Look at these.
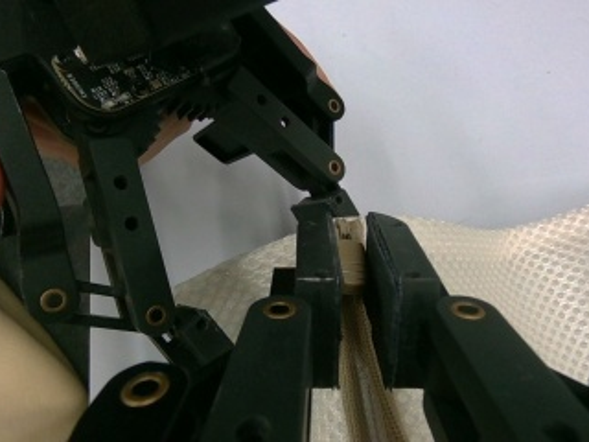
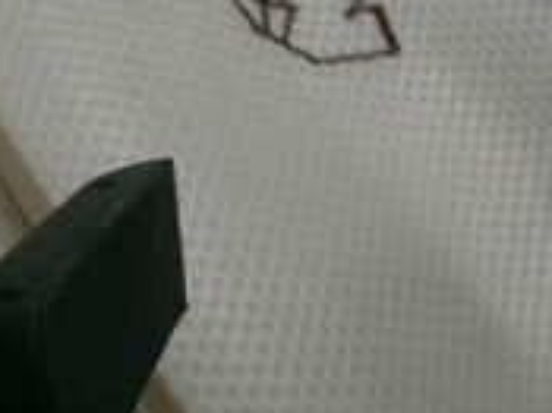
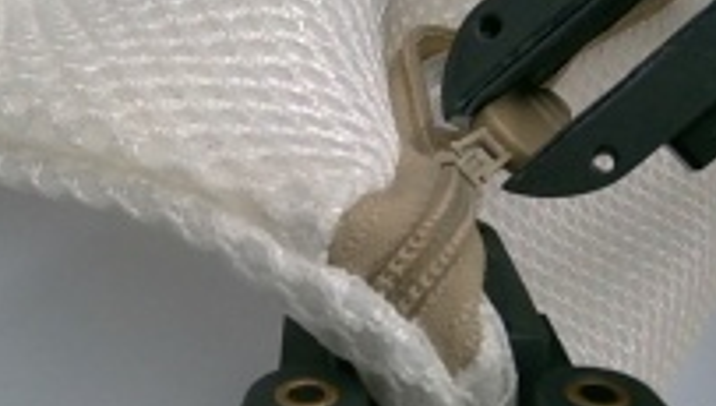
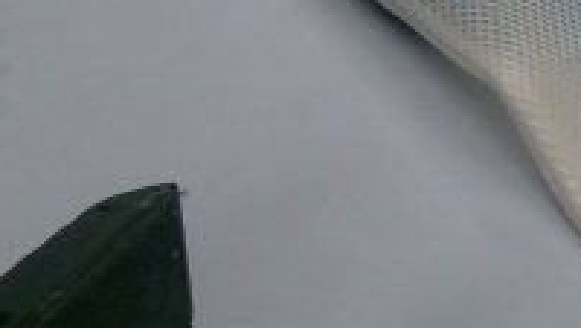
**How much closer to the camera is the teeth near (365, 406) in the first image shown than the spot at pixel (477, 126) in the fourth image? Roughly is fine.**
147 millimeters.

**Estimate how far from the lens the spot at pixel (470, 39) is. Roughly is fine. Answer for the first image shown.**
238 millimeters.

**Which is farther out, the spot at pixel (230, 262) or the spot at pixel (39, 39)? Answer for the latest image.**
The spot at pixel (39, 39).

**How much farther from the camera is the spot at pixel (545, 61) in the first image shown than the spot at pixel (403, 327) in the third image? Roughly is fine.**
153 millimeters.

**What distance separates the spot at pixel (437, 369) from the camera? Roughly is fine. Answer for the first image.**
67 millimeters.

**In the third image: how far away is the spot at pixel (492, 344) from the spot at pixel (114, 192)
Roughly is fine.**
42 millimeters.

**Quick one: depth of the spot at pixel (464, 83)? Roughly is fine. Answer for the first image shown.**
223 millimeters.

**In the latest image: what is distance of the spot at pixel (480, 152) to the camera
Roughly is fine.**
223 millimeters.

